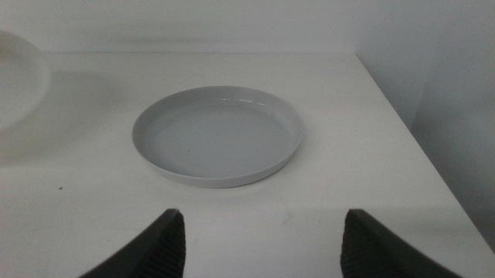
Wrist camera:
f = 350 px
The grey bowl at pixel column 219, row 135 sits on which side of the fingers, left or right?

Aligning the TCP with the grey bowl at pixel column 219, row 135 requires a shift to the left.

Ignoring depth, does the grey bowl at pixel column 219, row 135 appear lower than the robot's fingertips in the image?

No.

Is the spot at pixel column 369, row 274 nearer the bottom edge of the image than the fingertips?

Yes.

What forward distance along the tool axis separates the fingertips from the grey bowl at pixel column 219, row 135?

The along-axis distance from the fingertips to the grey bowl at pixel column 219, row 135 works out to 28.4 centimetres.

